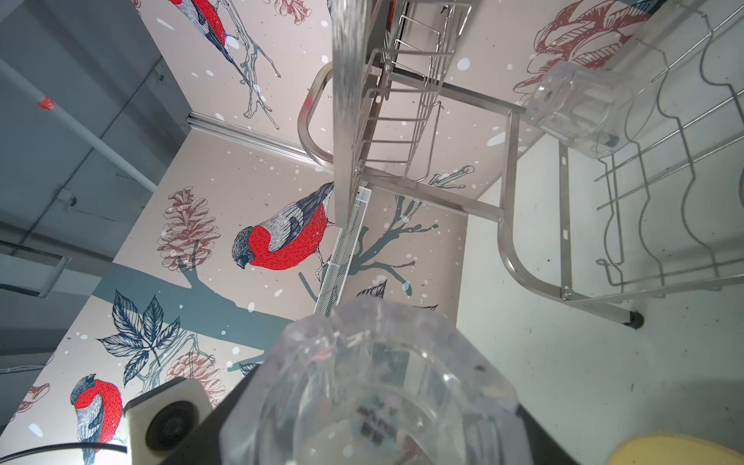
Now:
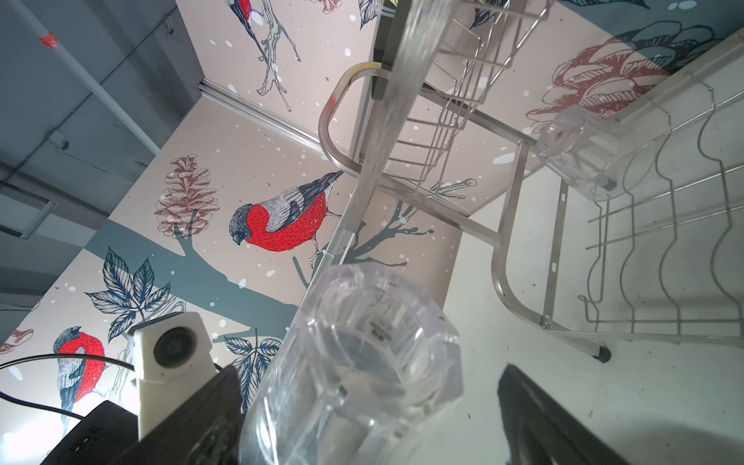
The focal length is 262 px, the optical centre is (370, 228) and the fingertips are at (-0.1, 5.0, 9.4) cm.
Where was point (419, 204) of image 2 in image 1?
[413, 191]
